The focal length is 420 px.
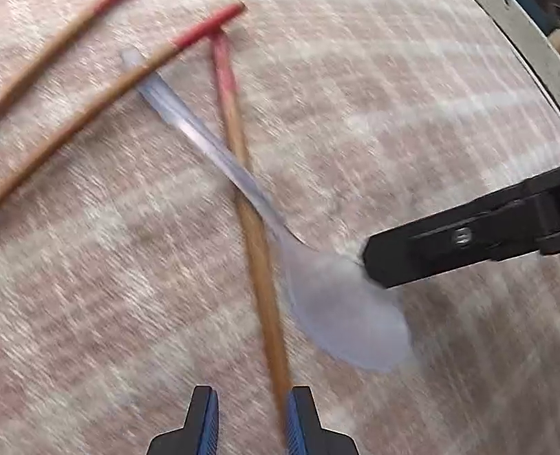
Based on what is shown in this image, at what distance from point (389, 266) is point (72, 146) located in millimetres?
116

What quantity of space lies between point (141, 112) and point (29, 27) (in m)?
0.071

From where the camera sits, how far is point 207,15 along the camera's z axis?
0.184 m

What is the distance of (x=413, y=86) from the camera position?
0.227 m

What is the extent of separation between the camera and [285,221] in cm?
15.5

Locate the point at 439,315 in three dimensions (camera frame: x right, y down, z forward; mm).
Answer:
(68, 36, 168)

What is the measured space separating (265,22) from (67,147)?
12.0 cm

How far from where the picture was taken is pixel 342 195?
0.170 m

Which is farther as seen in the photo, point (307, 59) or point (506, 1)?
point (506, 1)

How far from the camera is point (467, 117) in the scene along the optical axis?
0.238m

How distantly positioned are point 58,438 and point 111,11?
0.570 feet

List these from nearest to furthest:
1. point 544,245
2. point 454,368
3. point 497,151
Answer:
1. point 544,245
2. point 454,368
3. point 497,151

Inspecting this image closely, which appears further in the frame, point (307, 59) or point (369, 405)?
point (307, 59)

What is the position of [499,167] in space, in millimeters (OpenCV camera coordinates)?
(133, -40, 232)

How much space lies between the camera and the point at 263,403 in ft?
0.411

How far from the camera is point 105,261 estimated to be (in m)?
0.123

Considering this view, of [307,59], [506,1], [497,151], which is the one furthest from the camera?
[506,1]

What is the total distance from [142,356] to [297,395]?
0.155ft

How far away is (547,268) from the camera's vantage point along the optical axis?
0.724 ft

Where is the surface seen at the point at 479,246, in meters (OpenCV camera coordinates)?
(0.060, 0.004, 0.116)

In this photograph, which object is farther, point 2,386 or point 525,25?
point 525,25

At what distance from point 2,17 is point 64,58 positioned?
4.5cm

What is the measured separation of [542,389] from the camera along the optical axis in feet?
0.601
